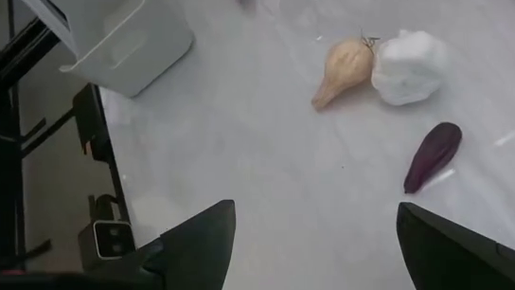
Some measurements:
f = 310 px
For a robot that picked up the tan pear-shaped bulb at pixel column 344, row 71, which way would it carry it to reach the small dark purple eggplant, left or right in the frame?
right
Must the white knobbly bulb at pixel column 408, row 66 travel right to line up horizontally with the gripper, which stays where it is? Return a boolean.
false
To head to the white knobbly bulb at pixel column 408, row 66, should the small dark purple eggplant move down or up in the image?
up
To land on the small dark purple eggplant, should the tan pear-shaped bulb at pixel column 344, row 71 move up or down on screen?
down
